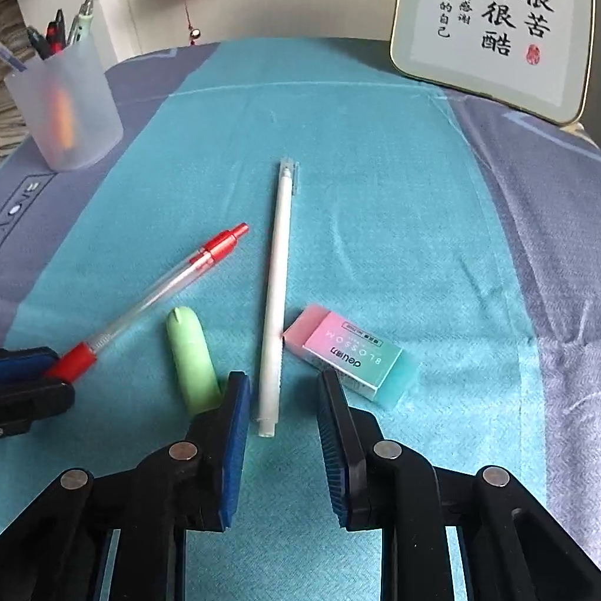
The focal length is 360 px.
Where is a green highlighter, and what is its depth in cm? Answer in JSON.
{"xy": [193, 357], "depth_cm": 12.7}
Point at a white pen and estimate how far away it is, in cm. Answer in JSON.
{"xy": [274, 310], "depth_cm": 14.4}
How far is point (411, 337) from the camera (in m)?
0.134
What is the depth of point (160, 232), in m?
0.185
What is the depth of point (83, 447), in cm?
11.8
